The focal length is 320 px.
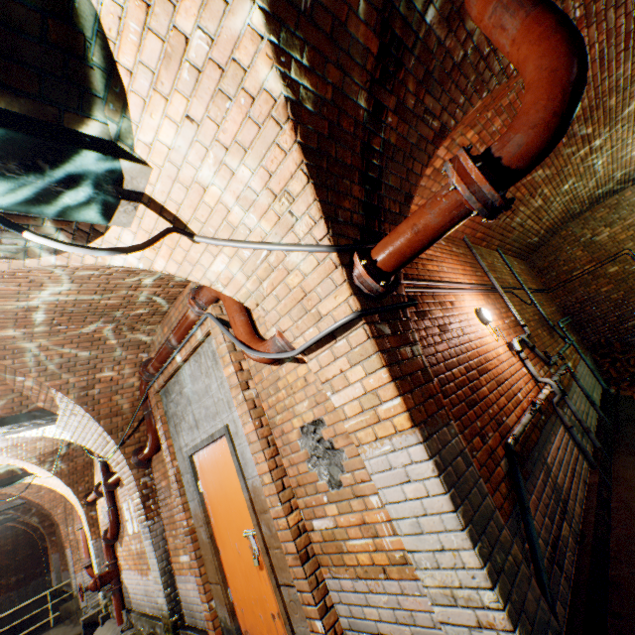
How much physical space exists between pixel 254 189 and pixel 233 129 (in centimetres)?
32

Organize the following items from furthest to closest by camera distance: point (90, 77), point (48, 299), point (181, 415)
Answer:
point (181, 415)
point (48, 299)
point (90, 77)

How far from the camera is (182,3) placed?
55.7 inches

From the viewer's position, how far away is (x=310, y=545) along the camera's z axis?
274 cm

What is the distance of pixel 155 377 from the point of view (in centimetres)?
444

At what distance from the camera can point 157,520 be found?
518 cm

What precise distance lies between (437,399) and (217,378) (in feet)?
7.84

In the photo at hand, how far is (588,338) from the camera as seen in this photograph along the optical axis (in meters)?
9.07

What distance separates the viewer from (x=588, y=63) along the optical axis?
346 centimetres

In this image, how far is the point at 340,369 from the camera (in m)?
2.10

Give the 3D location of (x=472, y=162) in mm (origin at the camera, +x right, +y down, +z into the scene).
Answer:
(727, -727, 1487)

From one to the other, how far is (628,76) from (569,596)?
18.6 ft

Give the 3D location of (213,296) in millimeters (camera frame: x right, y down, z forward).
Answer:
(-1098, -226, 3363)

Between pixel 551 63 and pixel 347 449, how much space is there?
245cm

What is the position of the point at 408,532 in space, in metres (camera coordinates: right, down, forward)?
(0.54, 1.28, 1.89)

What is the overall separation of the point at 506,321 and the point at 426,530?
163 inches

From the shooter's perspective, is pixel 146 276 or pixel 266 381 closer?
pixel 266 381

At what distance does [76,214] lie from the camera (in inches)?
80.7

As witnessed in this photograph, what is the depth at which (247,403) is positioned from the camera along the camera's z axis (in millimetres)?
3049

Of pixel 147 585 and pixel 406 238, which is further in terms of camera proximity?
pixel 147 585

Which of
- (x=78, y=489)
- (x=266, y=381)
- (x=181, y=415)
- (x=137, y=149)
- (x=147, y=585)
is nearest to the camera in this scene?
(x=137, y=149)

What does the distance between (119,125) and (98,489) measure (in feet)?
27.8
